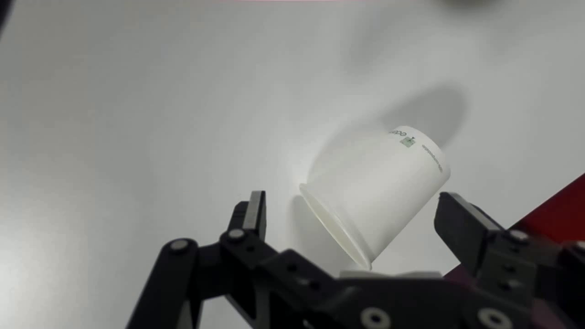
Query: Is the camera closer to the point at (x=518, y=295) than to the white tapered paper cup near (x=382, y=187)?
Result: yep
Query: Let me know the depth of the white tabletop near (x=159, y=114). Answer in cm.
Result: ~22.0 centimetres
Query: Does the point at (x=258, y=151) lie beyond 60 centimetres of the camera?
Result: nope
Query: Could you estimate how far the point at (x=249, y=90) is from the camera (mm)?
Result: ~227 millimetres
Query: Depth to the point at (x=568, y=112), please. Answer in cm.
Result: ~28.9 centimetres
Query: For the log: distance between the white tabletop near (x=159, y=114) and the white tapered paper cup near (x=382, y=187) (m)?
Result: ~0.161 metres
